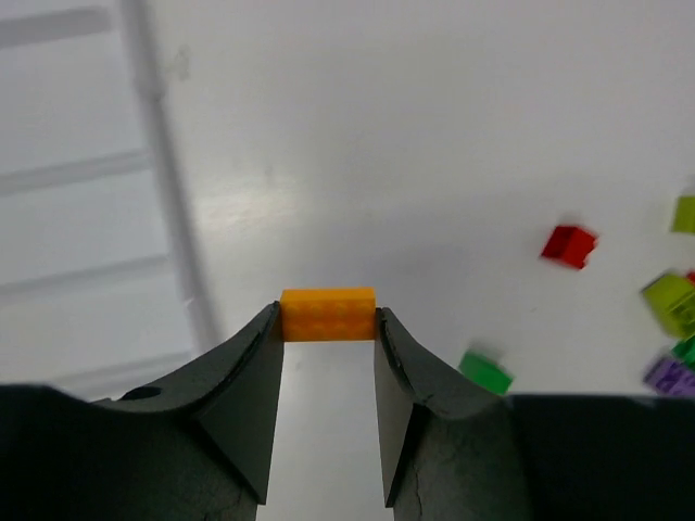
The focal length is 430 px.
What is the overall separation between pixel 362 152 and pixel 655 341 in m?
0.309

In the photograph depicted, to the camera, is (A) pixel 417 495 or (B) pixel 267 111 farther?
(B) pixel 267 111

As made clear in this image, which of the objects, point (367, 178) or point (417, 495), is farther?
point (367, 178)

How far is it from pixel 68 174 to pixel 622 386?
0.495 m

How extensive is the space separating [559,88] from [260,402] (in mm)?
360

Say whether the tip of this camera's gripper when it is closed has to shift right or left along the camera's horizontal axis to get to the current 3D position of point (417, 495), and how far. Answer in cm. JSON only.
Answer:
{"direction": "right", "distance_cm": 1.8}

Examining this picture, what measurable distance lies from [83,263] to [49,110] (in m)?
0.117

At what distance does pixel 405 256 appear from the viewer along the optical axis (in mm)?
349

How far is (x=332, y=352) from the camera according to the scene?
13.86 inches

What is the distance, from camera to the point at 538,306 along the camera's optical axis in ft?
1.189

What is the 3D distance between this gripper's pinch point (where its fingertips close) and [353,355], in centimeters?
21.3

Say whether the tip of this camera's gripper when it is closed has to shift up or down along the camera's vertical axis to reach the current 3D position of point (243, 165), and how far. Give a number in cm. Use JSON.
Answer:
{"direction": "up", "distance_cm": 9.4}

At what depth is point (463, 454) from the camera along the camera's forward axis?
48 mm

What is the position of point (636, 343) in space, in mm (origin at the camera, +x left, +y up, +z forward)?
(-258, -71, 373)

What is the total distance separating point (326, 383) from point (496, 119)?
258 mm

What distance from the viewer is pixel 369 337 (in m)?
0.150

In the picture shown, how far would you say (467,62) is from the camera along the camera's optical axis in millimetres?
339

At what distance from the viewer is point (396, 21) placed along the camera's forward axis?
33.2 cm

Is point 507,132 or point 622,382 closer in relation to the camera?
point 507,132

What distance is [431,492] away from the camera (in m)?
0.062

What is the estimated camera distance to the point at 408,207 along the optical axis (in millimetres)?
346

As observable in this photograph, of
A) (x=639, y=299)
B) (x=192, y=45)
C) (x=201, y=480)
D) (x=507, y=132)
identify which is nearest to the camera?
(x=201, y=480)

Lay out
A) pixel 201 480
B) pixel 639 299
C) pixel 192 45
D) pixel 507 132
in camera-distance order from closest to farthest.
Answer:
pixel 201 480, pixel 192 45, pixel 507 132, pixel 639 299

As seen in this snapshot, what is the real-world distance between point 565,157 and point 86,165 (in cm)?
38.2

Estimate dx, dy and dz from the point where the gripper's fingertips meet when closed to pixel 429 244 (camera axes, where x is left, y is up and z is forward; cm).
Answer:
(-7.5, 3.3, 20.1)

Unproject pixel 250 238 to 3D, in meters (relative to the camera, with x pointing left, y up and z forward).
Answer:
(0.076, 0.020, 0.338)

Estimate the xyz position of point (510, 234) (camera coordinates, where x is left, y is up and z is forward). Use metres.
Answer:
(-0.138, 0.024, 0.355)
